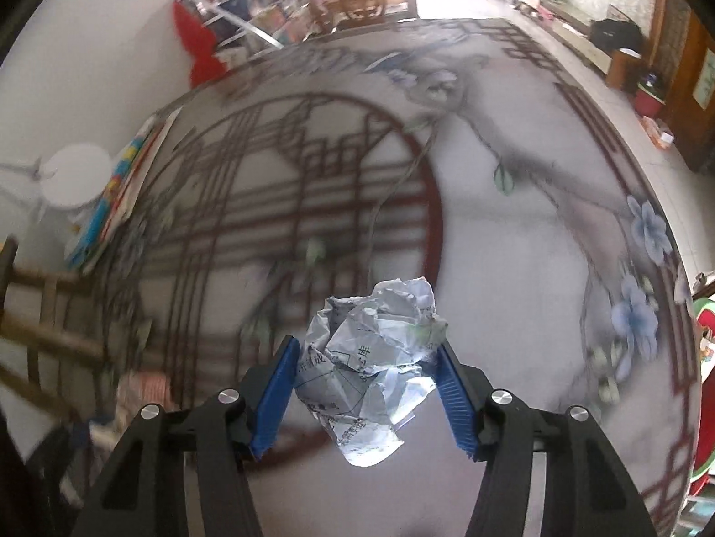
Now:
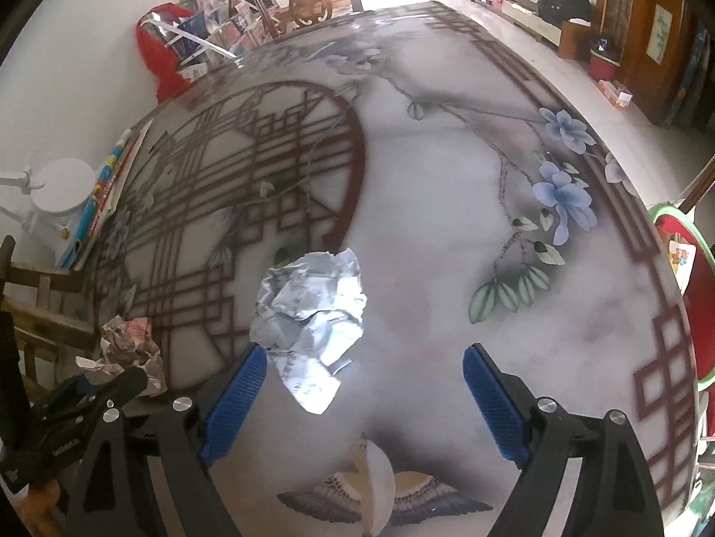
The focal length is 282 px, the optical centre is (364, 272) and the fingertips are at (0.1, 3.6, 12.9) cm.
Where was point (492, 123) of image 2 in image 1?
[584, 213]
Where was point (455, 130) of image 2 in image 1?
[547, 218]
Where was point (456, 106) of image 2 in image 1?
[547, 181]
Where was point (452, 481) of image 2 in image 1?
out of view
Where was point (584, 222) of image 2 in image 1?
[646, 352]
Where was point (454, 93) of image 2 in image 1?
[545, 160]
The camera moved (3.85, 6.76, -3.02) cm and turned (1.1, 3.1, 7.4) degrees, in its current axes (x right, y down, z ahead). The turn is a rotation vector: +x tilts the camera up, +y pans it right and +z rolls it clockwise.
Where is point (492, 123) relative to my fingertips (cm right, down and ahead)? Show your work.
Same point in image 1: (584, 213)
Lens distortion: too large to triangulate
Depth ≈ 19.9 cm
Right of the camera ≈ 11.1 cm
Down from the camera ≈ -12.9 cm
From the fingertips = (right, down, depth) - fingertips = (11.1, -12.9, 19.9) - (0.1, 3.6, 12.9) = (11.0, -16.5, 7.0) cm
Between the fingers? no
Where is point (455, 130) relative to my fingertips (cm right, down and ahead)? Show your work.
Same point in image 1: (547, 218)
Lens distortion: too large to triangulate
Depth ≈ 20.4 cm
Right of the camera ≈ 7.7 cm
Down from the camera ≈ -11.9 cm
From the fingertips = (right, down, depth) - fingertips = (7.7, -11.9, 20.4) - (0.1, 3.6, 12.9) = (7.6, -15.5, 7.5) cm
Between the fingers? no
